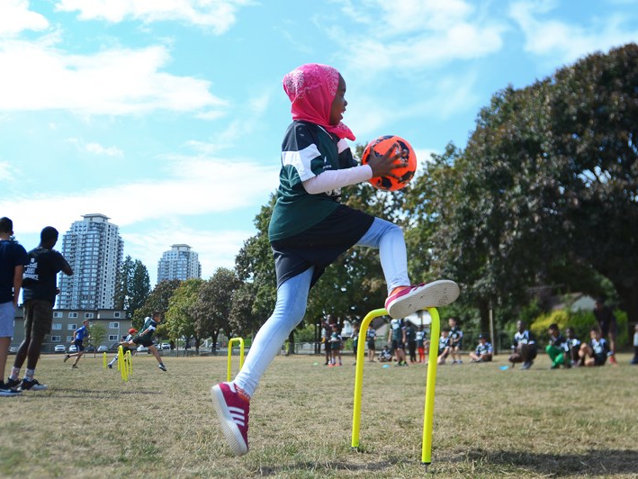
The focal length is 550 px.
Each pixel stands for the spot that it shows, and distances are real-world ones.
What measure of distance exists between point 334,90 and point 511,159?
23403 mm

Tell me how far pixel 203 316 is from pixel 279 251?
1.93 m

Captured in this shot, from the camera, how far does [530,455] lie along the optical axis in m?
3.53

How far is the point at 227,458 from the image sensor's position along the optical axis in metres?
3.03

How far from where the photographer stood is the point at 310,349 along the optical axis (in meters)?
22.2

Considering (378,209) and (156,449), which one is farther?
(378,209)

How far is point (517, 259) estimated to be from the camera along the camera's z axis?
24.8 metres

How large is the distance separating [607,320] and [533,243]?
197 inches

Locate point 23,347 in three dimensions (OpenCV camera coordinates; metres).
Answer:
(-2.80, 1.03, 5.21)

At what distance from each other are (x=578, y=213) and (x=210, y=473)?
23.9 meters

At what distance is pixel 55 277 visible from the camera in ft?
15.6

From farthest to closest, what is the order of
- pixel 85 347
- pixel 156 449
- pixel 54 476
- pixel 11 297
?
pixel 11 297 → pixel 85 347 → pixel 156 449 → pixel 54 476

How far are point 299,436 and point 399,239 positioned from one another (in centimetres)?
159

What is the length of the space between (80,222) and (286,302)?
7.43 feet

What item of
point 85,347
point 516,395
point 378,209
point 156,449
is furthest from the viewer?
point 378,209

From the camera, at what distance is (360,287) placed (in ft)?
113

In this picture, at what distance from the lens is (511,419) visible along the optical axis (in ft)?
16.8

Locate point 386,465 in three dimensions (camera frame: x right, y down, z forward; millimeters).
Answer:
(380, 1268, 3081)

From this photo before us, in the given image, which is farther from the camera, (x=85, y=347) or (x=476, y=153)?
(x=476, y=153)

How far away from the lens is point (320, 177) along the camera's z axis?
10.3 feet

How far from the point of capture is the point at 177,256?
180 inches

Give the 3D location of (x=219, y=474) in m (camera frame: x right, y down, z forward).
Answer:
(-0.49, 1.14, 2.67)

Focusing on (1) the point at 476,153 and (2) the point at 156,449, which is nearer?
(2) the point at 156,449
